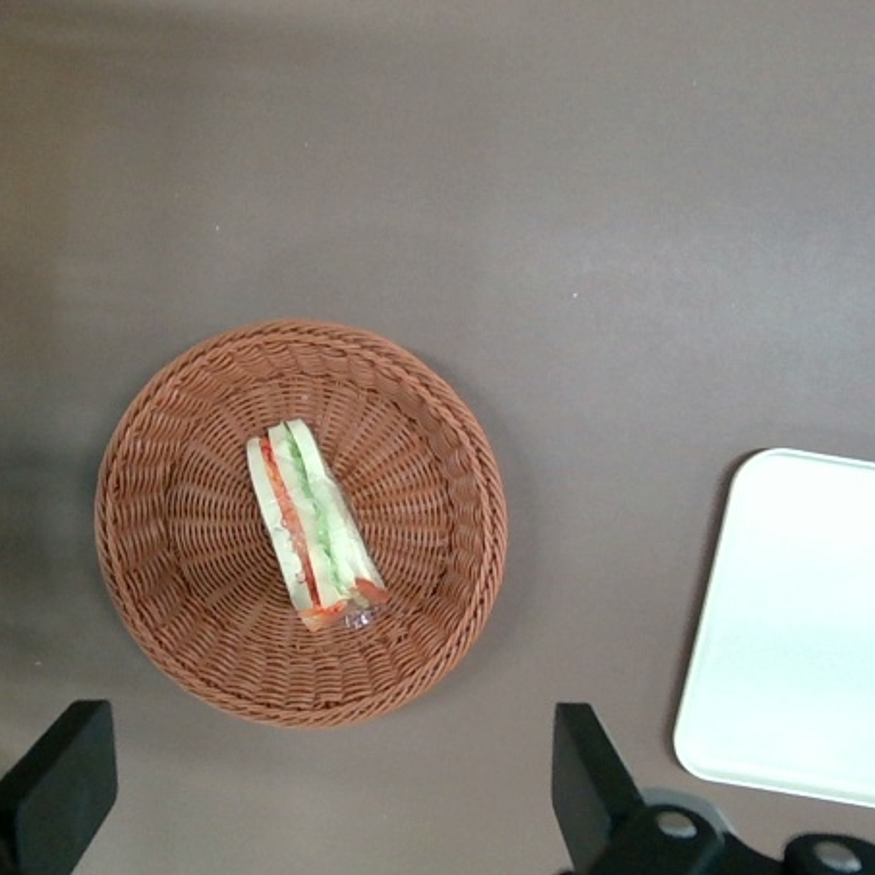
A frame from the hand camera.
(1) Which edge of the photo, left or right, is the basket @ (190, 636) farther from?
Solution: right
(2) Which side of centre would the tray @ (856, 636) appear on in a copy of this photo wrongly mirrored left-to-right twice, left or right?
Solution: right
(3) Counting pixel columns from the left edge, does the tray @ (856, 636) come after the middle column?
Solution: yes
